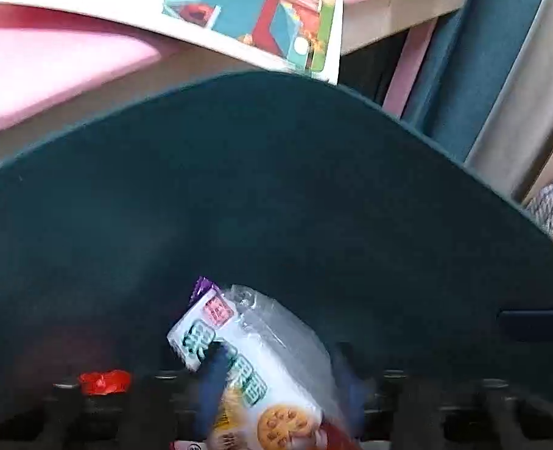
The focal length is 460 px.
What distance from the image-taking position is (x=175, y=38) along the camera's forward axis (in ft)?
0.85

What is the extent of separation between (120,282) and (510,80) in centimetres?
111.2

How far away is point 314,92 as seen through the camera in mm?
241

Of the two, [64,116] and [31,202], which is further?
[64,116]

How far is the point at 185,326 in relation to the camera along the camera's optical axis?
0.29 meters

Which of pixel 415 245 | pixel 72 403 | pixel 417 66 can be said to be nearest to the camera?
pixel 72 403

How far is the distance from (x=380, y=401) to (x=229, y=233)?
202 mm

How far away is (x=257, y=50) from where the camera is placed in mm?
257

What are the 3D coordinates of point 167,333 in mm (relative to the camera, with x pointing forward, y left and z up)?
(299, 75, -73)

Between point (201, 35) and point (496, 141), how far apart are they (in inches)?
41.65

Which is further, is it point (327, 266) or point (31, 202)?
point (327, 266)

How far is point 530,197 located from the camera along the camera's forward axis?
3.432 ft

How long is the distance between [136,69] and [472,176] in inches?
7.61

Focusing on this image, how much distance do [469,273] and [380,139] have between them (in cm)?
8.7

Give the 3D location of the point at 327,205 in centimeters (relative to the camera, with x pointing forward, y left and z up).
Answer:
(27.5, -3.1, 1.2)

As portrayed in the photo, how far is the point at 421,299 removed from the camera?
0.26m

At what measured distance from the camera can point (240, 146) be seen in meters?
0.25

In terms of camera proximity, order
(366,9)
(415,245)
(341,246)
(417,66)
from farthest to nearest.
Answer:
1. (417,66)
2. (366,9)
3. (341,246)
4. (415,245)

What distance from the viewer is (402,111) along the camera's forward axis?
122.9cm

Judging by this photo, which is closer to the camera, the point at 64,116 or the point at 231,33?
the point at 64,116

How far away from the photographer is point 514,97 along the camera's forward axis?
39.80 inches

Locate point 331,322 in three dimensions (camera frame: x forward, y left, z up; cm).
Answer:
(31.4, -3.8, -6.8)

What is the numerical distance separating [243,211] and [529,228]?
16.6cm
